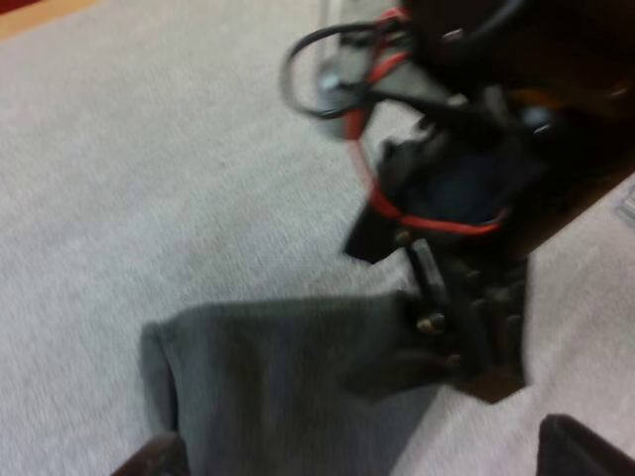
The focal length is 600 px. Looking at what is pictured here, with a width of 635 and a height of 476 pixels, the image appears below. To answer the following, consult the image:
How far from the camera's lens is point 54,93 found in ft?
1.623

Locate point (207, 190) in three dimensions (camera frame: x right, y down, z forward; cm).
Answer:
(-9.6, -4.5, 47.3)

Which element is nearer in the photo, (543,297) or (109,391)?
(109,391)

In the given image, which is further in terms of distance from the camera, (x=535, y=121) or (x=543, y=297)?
(x=543, y=297)

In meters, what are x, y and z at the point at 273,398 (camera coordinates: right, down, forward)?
(-0.037, 0.098, 0.397)

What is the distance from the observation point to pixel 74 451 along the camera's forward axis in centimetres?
35.7

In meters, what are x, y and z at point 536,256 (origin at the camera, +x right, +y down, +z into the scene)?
(0.168, 0.006, 0.496)

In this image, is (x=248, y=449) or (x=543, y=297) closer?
(x=248, y=449)

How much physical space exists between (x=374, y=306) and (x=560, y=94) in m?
0.273

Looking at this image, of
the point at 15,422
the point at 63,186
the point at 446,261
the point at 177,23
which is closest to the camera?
the point at 446,261

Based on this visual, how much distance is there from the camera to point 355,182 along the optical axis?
0.498 m

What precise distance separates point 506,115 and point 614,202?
394 millimetres

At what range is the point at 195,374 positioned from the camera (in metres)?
0.395

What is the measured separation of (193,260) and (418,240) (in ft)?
0.776

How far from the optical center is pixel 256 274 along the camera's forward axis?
0.441 m

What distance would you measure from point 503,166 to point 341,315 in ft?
0.791

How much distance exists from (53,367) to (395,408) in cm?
22.1

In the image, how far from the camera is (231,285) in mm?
433

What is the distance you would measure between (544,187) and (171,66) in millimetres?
402

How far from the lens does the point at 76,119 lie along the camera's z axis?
0.487 m

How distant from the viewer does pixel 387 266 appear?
0.463 meters

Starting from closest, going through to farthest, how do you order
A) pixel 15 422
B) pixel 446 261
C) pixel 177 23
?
pixel 446 261 → pixel 15 422 → pixel 177 23

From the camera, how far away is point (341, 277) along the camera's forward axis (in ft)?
1.481
